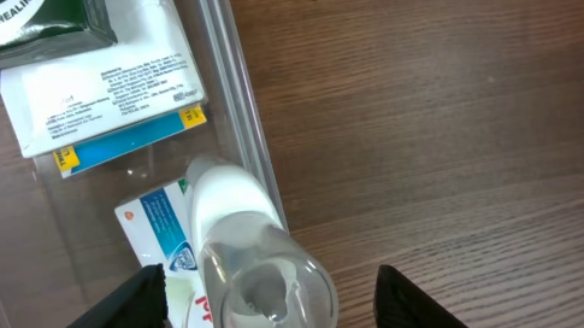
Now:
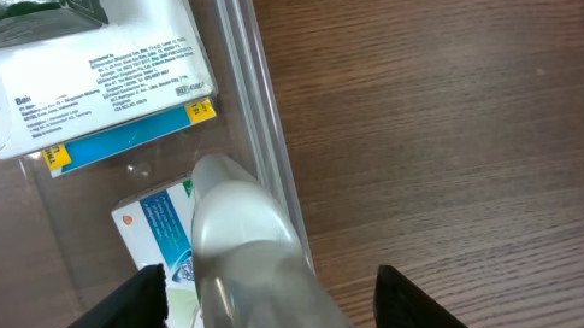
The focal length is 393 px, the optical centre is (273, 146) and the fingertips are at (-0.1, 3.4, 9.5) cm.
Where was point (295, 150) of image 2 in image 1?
[277, 152]
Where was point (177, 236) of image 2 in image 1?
[174, 230]
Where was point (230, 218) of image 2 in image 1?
[222, 194]
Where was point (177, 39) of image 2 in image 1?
[174, 54]
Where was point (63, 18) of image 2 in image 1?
[83, 39]
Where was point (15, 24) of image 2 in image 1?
[44, 44]
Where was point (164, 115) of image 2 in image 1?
[162, 120]
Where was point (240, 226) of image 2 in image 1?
[229, 200]
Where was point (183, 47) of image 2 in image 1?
[179, 61]
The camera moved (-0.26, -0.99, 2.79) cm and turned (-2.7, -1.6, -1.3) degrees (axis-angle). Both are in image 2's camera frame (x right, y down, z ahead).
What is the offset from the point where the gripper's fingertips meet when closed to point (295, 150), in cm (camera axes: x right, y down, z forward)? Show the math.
In image 1: (277, 152)
Lens distortion: small
Corrected for the turn = (277, 152) rotated by (2.7, 1.6, 1.3) degrees = (288, 134)
Disparity in y = 134 - 150 = -16 px
Pixels from centre = 134 - 146 = -12 px
Depth = (focal length × move down - pixels from centre × move ahead) / disparity = (393 × (-0.99) - (-12) × 2.79) / (-16) = (-389.07 - (-33.48)) / (-16) = -355.59 / (-16) = 22.2 cm
Right of the camera = (x - centre x) × depth / focal length = (295 - 273) × 22.2 / 393 = 1.2 cm
Down from the camera = (y - centre y) × depth / focal length = (150 - 146) × 22.2 / 393 = 0.2 cm
Offset = (right, down, depth) - fingertips = (1.2, 0.2, 22.2) - (-0.1, 3.4, 9.5) = (1.3, -3.2, 12.7) cm
Between the fingers? no
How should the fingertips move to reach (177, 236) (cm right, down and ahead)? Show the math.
In image 1: (174, 230)
Lens distortion: small
Corrected for the turn = (174, 230) rotated by (2.7, 1.6, 1.3) degrees = (185, 208)
Disparity in y = 208 - 236 = -28 px
Pixels from centre = 208 - 146 = 62 px
Depth = (focal length × move down - pixels from centre × move ahead) / disparity = (393 × (-0.99) - 62 × 2.79) / (-28) = (-389.07 - 172.98) / (-28) = -562.05 / (-28) = 20.1 cm
Right of the camera = (x - centre x) × depth / focal length = (177 - 273) × 20.1 / 393 = -4.9 cm
Down from the camera = (y - centre y) × depth / focal length = (236 - 146) × 20.1 / 393 = 4.6 cm
Offset = (right, down, depth) - fingertips = (-4.9, 4.6, 20.1) - (-0.1, 3.4, 9.5) = (-4.8, 1.2, 10.6) cm
Between the fingers? no
